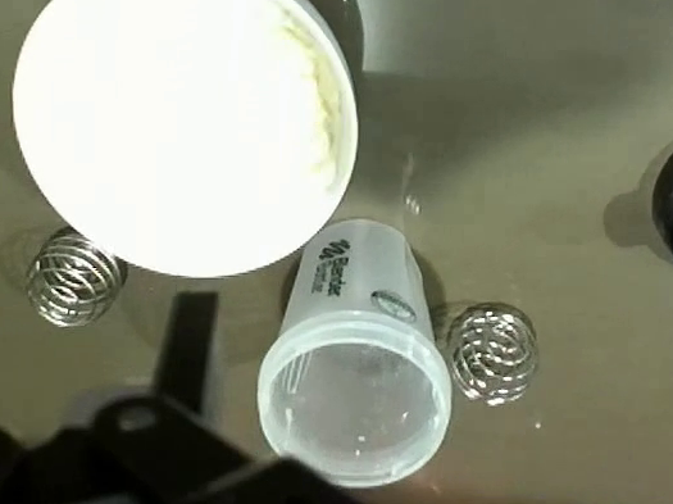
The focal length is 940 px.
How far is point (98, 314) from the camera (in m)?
0.58
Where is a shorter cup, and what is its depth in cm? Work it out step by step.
Location: (357, 326)
Edges: (282, 325), (453, 388)
Span in the image = √((453 − 282)² + (388 − 325)²) = 182 px
Actual span ≈ 8.3 cm
Depth = focal length × actual span / span in the image = 940 × 8.3 / 182 = 42.9 cm
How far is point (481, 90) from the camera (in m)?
0.50
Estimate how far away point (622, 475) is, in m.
0.61
